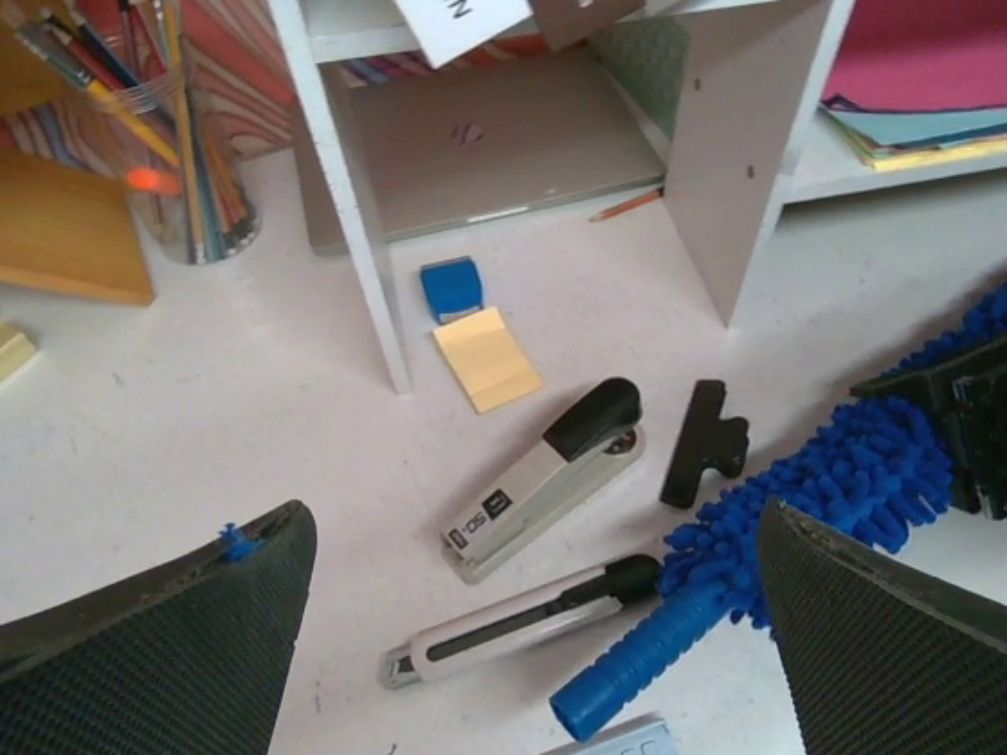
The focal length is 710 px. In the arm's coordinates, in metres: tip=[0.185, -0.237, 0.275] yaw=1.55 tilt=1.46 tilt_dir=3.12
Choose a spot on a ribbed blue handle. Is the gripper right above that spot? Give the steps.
Ribbed blue handle: pixel (591, 698)
Where the gripper would land: (537, 745)
Offset right in the image ≈ 0.024 m
Offset up in the image ≈ 0.007 m
Image right, in the arm's axes = (cos(yaw), sin(yaw)) = (cos(1.55), sin(1.55)) = (0.021, 1.000)
Image up, in the arm's axes = (-sin(yaw), cos(yaw)) = (-1.000, 0.021)
Move = offset right × image right + offset up × image up = 0.024 × (0.021, 1.000) + 0.007 × (-1.000, 0.021) = (-0.006, 0.024) m
New position = tip + move = (0.185, -0.237) + (-0.006, 0.024) = (0.179, -0.213) m
Distance to move = √((-0.006)² + 0.024²) = 0.025 m
Lined up (within 0.02 m)? 0.025 ≥ 0.02, so no
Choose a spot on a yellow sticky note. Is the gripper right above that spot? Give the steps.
Yellow sticky note: pixel (489, 361)
Where the gripper would land: (537, 745)
Offset right in the image ≈ -0.035 m
Offset up in the image ≈ 0.251 m
Image right, in the arm's axes = (cos(yaw), sin(yaw)) = (cos(1.55), sin(1.55)) = (0.021, 1.000)
Image up, in the arm's axes = (-sin(yaw), cos(yaw)) = (-1.000, 0.021)
Move = offset right × image right + offset up × image up = -0.035 × (0.021, 1.000) + 0.251 × (-1.000, 0.021) = (-0.252, -0.030) m
New position = tip + move = (0.185, -0.237) + (-0.252, -0.030) = (-0.067, -0.267) m
Distance to move = √((-0.252)² + (-0.030)²) = 0.254 m
Lined up (within 0.02 m)? 0.254 ≥ 0.02, so no
